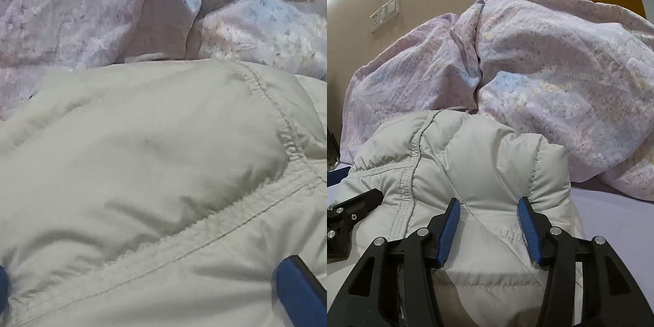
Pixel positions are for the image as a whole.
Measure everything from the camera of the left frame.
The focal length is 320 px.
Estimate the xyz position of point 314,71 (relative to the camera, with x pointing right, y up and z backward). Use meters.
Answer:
(0.129, 0.079, -0.247)

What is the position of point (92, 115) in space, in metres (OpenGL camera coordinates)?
(-0.029, 0.020, -0.129)

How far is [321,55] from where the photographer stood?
249 millimetres

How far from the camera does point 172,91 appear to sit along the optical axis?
0.14 m

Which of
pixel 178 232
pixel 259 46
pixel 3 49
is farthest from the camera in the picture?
pixel 259 46

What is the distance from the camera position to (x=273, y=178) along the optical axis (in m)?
0.12

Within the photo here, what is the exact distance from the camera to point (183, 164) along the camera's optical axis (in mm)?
116

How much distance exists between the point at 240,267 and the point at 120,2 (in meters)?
0.20

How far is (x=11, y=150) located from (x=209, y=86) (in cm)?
9.3

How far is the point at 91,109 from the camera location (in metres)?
0.13

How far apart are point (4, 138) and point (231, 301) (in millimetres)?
119

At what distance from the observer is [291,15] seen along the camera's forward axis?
0.25 m

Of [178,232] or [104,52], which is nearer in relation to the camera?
[178,232]

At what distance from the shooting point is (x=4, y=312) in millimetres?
96

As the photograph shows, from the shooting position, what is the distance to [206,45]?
266 millimetres

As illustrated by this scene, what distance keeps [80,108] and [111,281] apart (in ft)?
0.25

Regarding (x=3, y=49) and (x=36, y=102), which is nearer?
(x=36, y=102)
